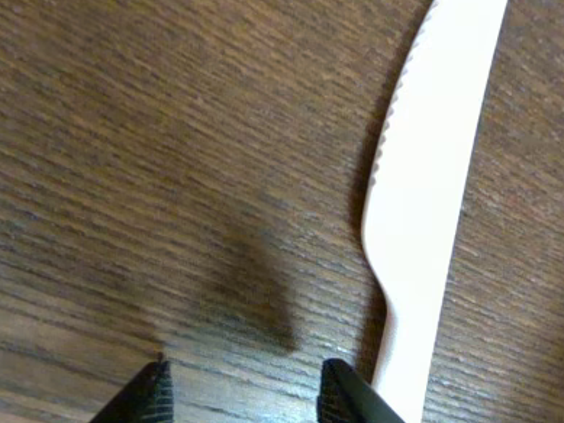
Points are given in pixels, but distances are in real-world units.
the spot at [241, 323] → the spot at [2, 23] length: 7.2 cm
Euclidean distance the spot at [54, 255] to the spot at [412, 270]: 7.6 cm
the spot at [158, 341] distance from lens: 9.4 cm
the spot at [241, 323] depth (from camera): 9.9 cm
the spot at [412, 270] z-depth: 10.8 cm
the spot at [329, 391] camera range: 8.6 cm
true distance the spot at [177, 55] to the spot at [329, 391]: 6.8 cm
